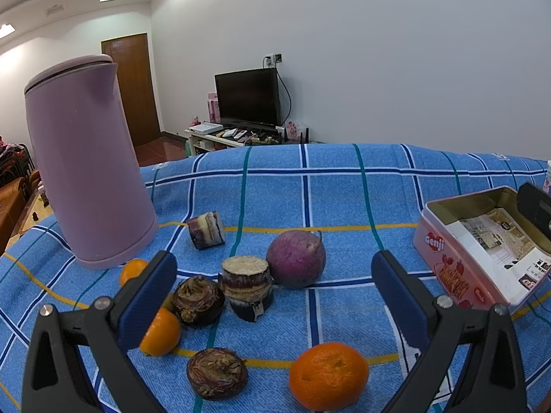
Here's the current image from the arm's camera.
direction to move the orange at (x=164, y=332) to reach the purple fruit at (x=295, y=254), left or right: right
Relative to the blue checked cloth at (x=291, y=185), the orange at (x=164, y=332) is on the left in the image.
The way the purple fruit at (x=295, y=254) must go, vertically in the frame, to land at the orange at (x=164, y=332) is down.
The vertical direction in the picture that takes the purple fruit at (x=295, y=254) to the blue checked cloth at (x=291, y=185) is up.
